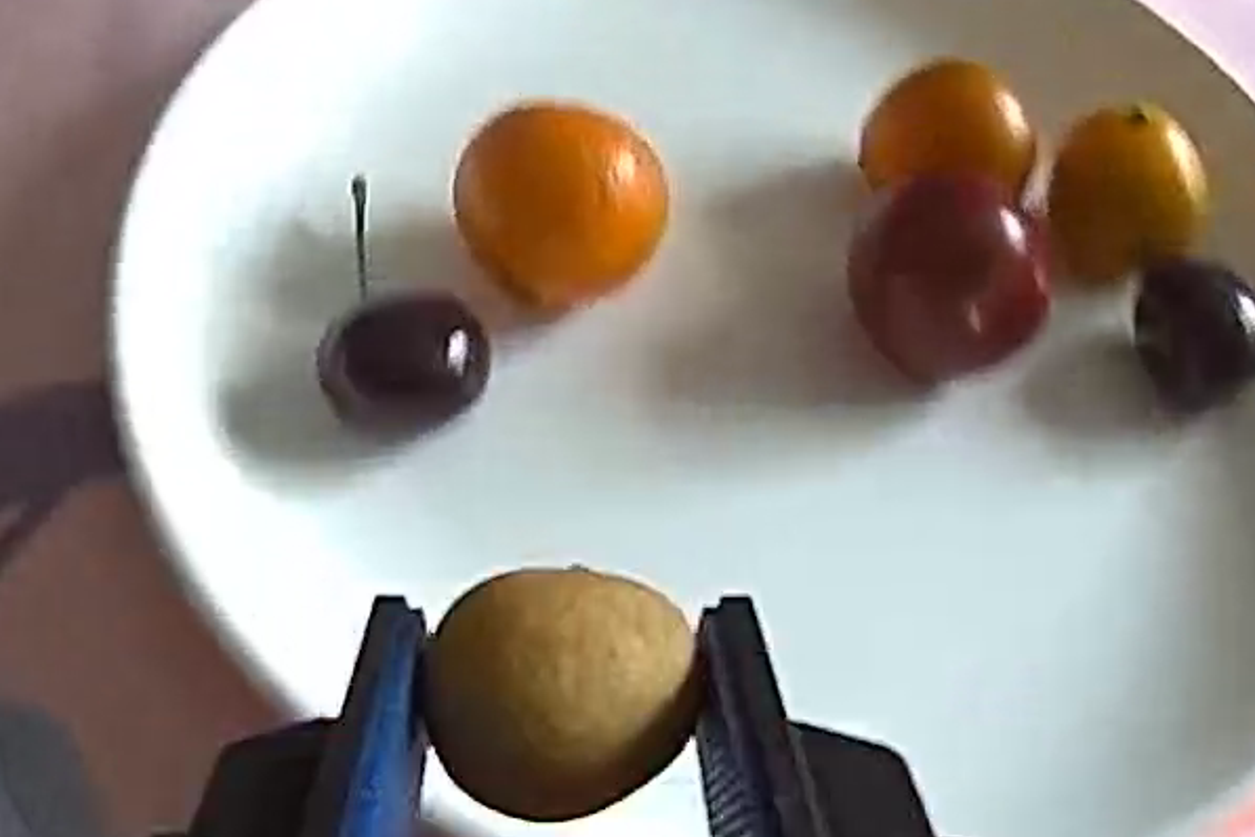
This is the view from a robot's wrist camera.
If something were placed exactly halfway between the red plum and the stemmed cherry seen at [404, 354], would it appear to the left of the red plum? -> yes
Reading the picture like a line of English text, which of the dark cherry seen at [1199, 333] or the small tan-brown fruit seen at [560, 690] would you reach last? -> the dark cherry
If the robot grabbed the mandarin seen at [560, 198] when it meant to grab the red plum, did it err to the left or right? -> left
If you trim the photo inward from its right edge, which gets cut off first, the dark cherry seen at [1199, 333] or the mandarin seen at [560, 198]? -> the dark cherry
